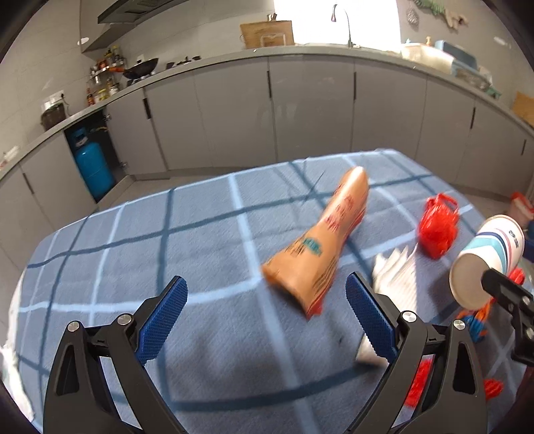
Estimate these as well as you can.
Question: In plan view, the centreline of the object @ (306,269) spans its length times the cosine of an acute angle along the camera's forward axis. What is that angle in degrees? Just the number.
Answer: 49

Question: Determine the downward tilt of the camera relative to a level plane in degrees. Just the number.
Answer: 42

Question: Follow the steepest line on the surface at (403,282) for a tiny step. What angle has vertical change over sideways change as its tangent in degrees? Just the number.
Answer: 22

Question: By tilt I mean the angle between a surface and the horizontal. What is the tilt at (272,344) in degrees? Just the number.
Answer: 0

